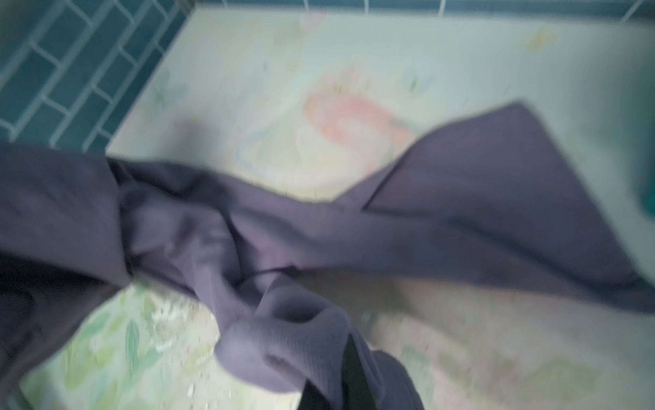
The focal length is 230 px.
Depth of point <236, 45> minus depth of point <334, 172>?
5.3in behind.
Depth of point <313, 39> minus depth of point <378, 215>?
5.0in behind.
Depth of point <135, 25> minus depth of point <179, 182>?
4.5in behind.
